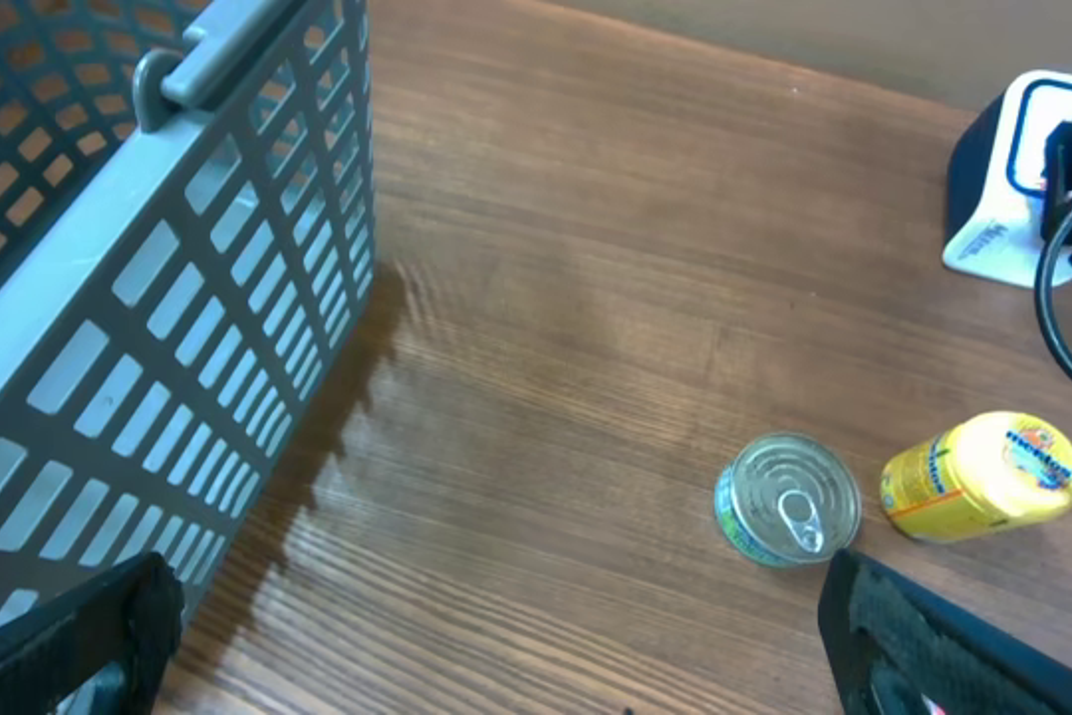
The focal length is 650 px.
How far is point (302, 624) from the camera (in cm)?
36.6
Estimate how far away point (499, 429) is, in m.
0.418
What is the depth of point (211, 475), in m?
0.286
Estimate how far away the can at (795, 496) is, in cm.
38.7
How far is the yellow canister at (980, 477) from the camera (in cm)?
33.6
